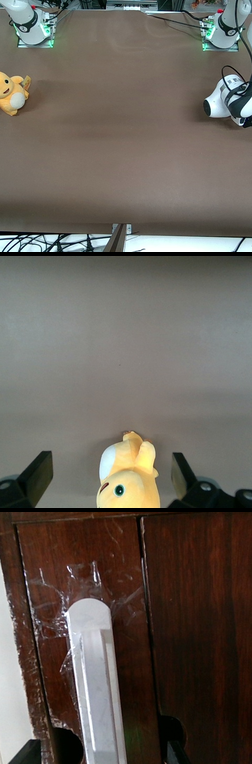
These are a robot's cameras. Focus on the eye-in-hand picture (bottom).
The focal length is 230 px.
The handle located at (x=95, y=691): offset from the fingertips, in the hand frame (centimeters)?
0.2 centimeters left / 3.8 centimeters up / 2.1 centimeters back

